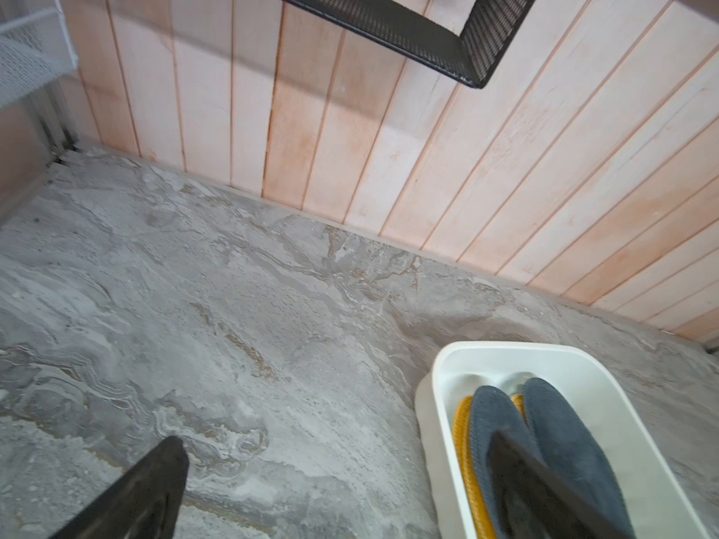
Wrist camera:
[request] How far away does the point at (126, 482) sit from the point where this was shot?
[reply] Looks like 2.7 in.
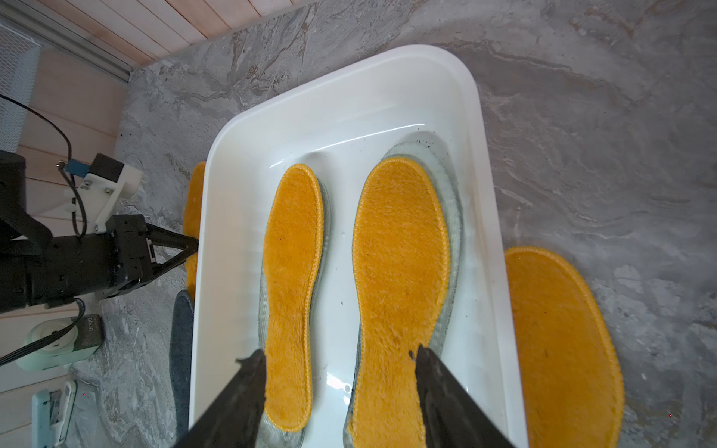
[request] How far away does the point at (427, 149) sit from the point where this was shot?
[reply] Looks like 8.4 in.
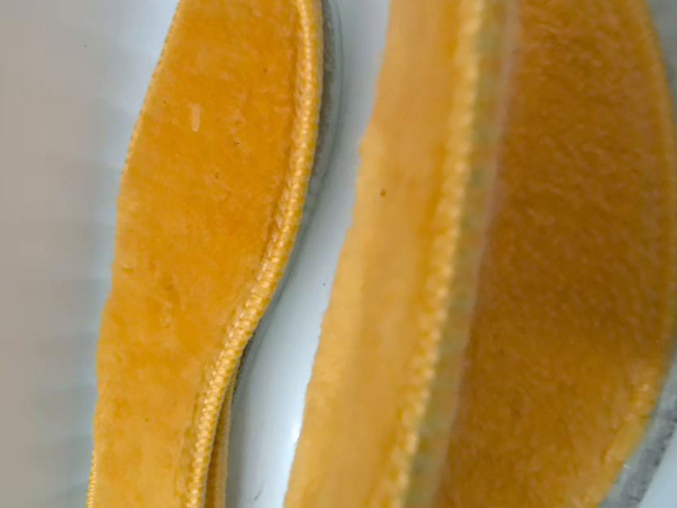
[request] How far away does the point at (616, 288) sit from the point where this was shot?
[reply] Looks like 4.5 in.
